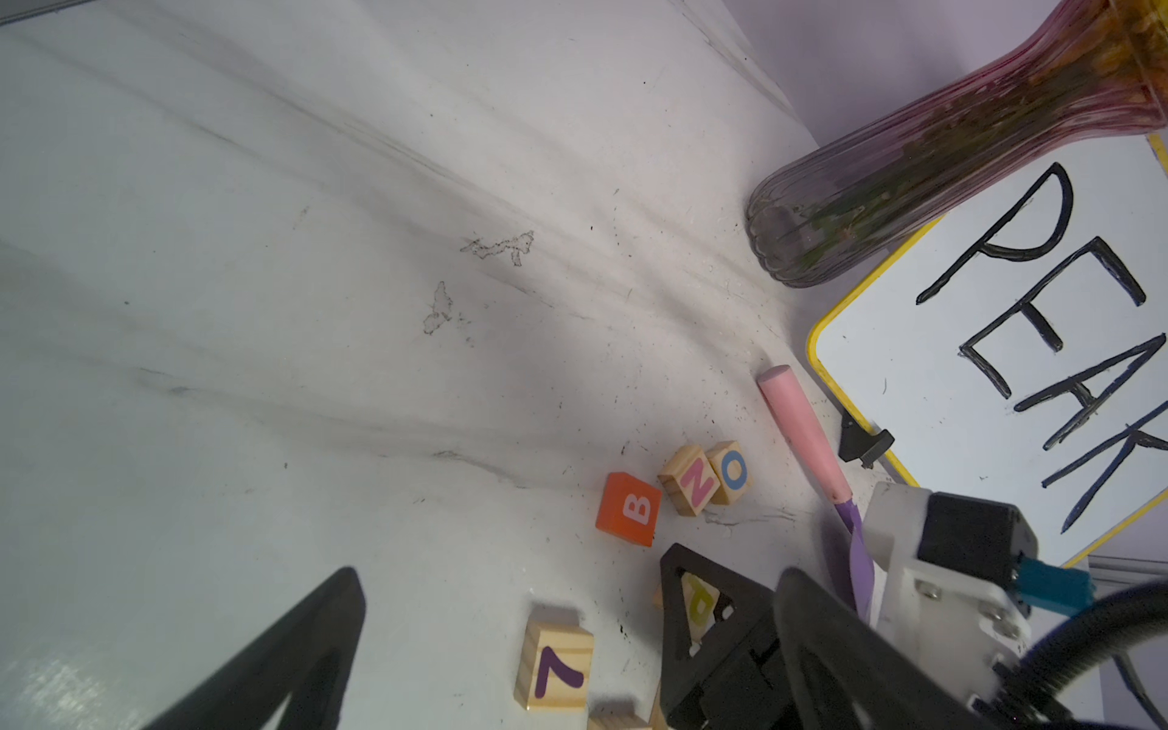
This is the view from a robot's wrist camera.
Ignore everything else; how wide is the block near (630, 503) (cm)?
3.3 centimeters
